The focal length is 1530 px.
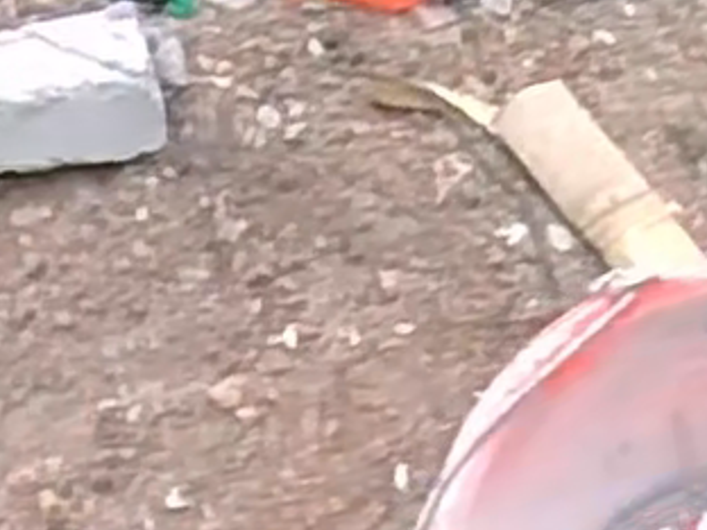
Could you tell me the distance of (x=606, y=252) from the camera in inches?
29.20

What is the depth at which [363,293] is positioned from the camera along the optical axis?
0.76 m

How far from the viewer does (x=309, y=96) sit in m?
0.82

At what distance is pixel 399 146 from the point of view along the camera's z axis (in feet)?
2.59

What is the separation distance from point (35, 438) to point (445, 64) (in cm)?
28.5

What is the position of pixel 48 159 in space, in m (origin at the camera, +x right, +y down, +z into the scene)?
(-0.154, -0.053, 0.798)

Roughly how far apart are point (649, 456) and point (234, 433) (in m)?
0.20

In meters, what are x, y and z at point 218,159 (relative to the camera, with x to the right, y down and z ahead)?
(-0.069, -0.054, 0.804)

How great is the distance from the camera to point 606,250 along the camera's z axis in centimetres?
74.1

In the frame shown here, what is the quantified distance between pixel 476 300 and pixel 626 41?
173 mm

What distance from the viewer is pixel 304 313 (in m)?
0.76

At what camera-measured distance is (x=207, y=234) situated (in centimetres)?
78.8

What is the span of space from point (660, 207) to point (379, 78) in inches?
6.72

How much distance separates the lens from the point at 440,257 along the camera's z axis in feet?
2.49

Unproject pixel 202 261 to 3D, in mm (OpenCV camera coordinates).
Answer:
(-75, -2, 783)

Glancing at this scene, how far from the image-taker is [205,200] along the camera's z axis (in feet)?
2.61

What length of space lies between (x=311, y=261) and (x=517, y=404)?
23.9cm

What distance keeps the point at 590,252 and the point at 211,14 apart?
0.26m
